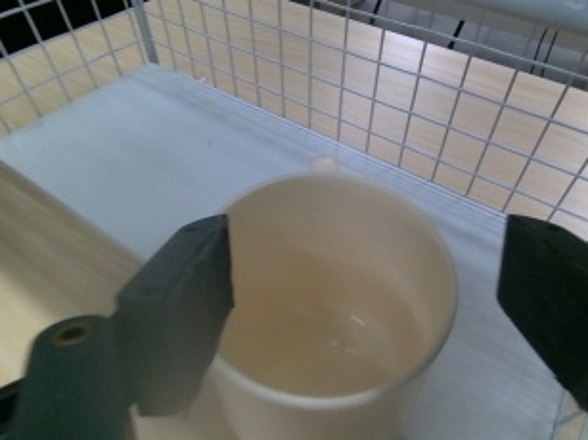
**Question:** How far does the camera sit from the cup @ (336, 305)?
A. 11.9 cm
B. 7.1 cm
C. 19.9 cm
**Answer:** C. 19.9 cm

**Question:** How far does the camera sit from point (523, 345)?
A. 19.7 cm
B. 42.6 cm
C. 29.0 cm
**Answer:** A. 19.7 cm

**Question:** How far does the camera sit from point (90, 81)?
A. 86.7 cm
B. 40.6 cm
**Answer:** B. 40.6 cm

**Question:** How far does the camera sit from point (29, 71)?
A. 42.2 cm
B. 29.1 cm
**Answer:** A. 42.2 cm

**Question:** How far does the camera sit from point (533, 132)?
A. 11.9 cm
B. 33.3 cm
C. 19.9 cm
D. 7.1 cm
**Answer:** B. 33.3 cm

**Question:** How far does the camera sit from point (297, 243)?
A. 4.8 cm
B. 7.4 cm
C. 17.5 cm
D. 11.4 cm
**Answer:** C. 17.5 cm

